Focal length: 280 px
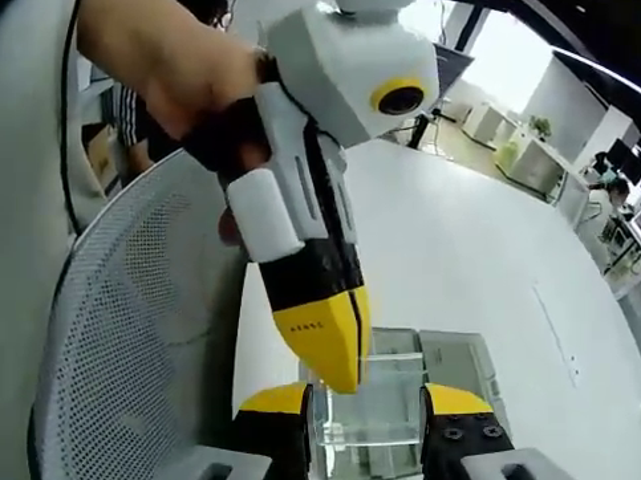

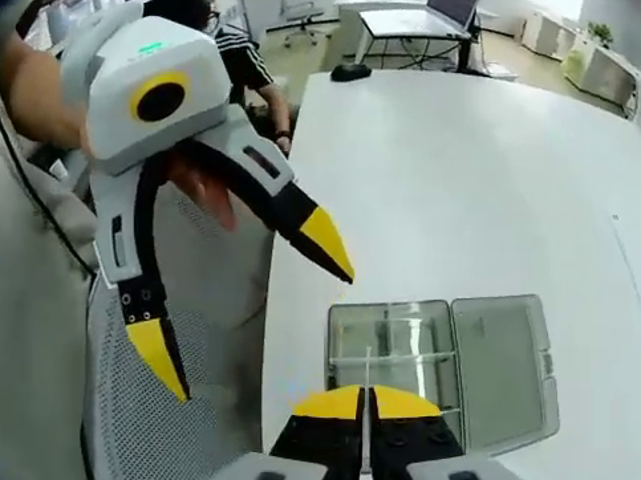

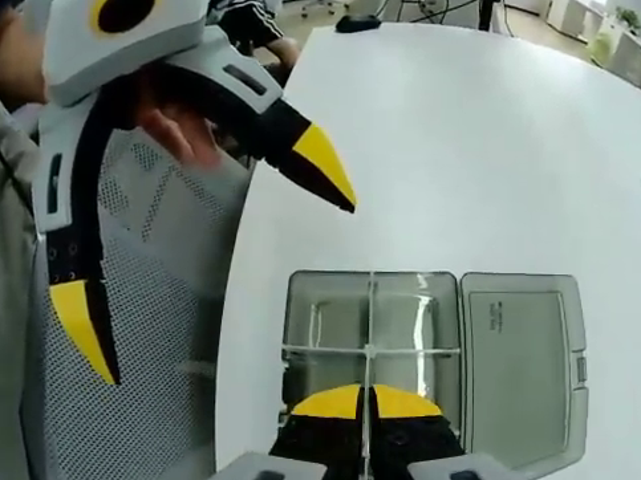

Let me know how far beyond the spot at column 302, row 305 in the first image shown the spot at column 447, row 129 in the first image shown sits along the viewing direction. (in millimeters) around 3909 mm
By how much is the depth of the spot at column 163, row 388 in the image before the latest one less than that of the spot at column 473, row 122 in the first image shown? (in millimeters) 3784 mm
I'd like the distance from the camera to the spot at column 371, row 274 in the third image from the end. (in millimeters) around 396 mm
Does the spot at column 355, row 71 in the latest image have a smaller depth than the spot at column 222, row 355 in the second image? nope
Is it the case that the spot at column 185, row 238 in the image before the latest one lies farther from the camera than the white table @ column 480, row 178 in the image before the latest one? nope
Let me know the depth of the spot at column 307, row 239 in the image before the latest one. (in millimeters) around 159 mm
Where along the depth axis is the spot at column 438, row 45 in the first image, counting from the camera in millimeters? around 785 mm
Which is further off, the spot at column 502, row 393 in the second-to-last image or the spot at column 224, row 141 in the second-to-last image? the spot at column 502, row 393 in the second-to-last image
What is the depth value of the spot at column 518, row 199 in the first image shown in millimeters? around 810 mm
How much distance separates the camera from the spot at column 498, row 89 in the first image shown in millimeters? around 3657 mm
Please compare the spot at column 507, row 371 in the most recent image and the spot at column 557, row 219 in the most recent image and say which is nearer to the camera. the spot at column 507, row 371 in the most recent image
